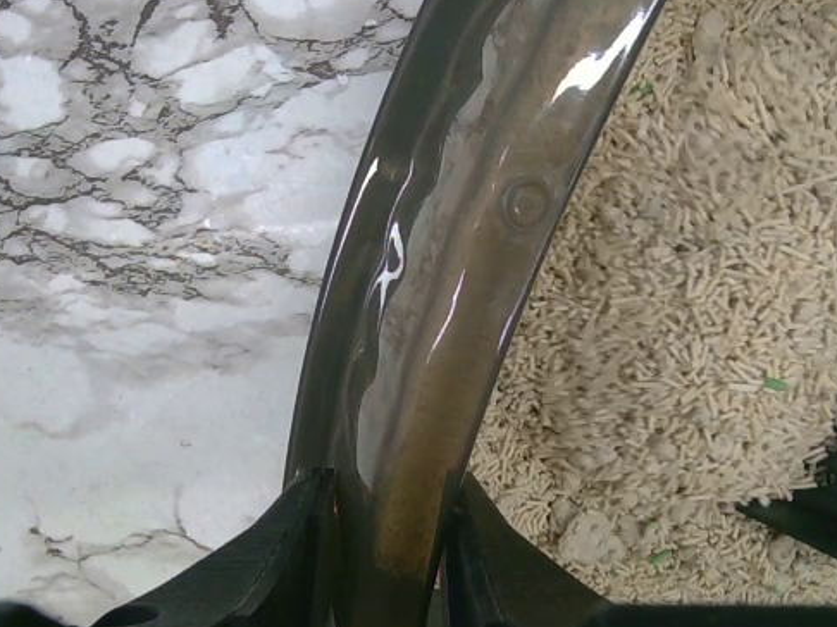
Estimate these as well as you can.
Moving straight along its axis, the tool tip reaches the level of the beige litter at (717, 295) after 68 millimeters.
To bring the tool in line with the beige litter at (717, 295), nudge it right.
